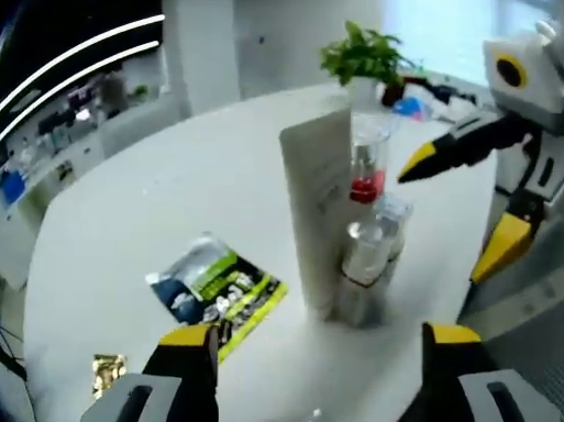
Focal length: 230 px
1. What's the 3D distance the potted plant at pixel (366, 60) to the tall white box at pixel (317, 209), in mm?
842 mm
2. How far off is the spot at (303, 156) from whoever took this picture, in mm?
106 mm
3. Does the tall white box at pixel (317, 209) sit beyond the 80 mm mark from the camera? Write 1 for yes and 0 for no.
1
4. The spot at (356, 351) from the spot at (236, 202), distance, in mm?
289 mm
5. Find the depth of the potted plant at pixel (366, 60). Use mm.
691 mm
